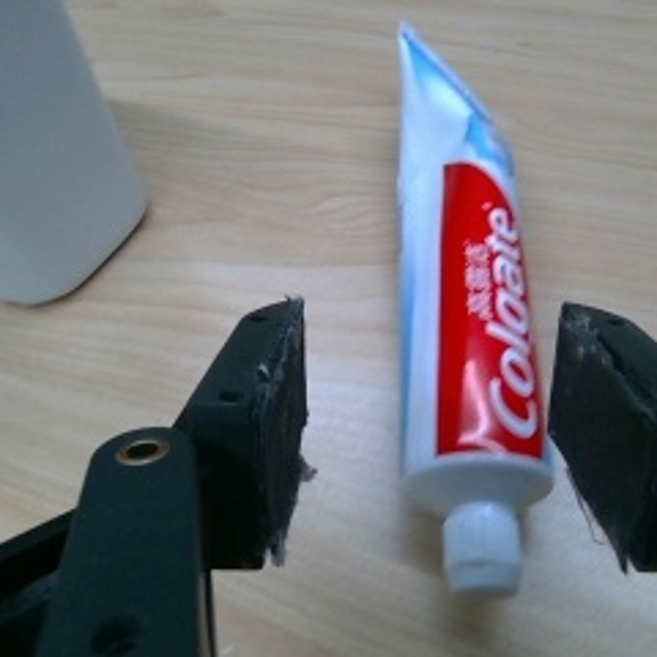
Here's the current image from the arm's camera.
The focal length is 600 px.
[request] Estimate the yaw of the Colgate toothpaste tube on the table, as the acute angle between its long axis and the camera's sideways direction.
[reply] 87 degrees.
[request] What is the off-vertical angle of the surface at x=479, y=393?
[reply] 85 degrees.
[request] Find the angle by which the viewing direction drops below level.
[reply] 53 degrees.
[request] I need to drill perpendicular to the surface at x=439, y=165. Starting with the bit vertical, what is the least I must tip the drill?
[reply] 28 degrees.
